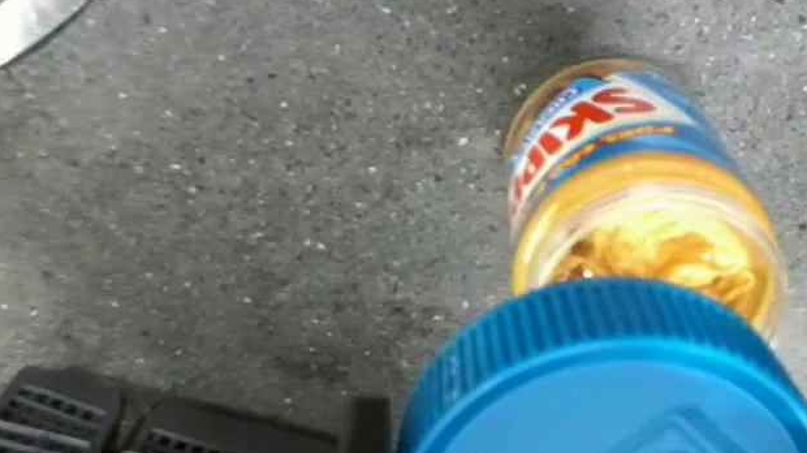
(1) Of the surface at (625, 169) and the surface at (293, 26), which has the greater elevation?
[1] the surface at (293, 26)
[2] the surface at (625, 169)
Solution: 2
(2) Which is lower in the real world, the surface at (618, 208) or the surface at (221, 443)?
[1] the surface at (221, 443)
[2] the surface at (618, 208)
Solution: 1
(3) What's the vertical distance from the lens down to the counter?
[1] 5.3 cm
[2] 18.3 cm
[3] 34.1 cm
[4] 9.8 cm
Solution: 3
